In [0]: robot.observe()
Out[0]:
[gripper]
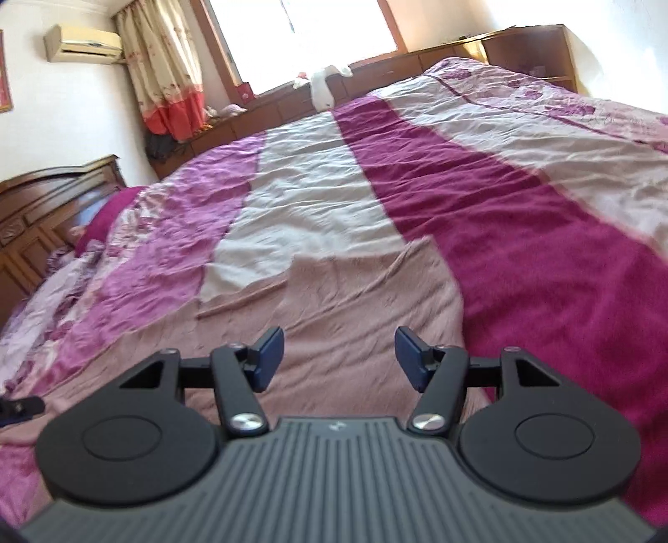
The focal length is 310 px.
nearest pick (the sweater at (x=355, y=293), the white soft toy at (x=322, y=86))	the sweater
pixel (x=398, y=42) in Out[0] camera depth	86.2 inches
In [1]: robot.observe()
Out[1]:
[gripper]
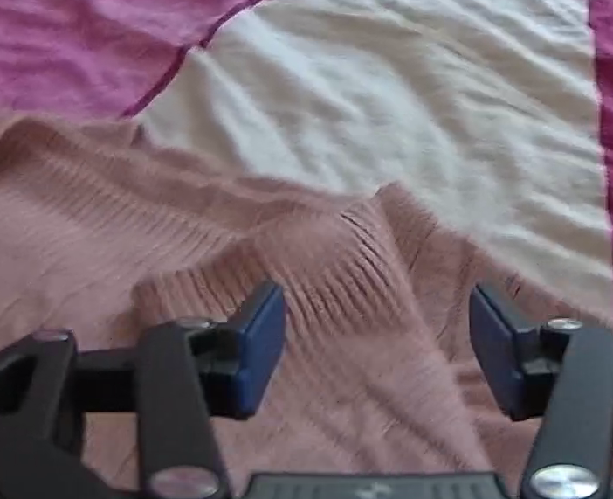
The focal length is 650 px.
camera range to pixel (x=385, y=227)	10.8 inches
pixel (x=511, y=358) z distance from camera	3.9 inches
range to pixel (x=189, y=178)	12.6 inches
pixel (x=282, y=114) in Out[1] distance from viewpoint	15.2 inches
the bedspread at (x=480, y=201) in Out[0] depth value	12.4 inches
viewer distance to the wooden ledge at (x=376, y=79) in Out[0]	79.0 inches
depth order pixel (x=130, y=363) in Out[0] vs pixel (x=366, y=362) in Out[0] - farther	pixel (x=130, y=363) in Out[0]
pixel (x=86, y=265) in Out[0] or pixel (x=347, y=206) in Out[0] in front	pixel (x=347, y=206) in Out[0]
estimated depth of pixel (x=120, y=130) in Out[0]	72.5 inches
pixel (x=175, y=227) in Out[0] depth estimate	31.4 inches
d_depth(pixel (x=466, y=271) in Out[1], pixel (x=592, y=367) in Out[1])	7.7 inches
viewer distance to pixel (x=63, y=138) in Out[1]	13.2 inches
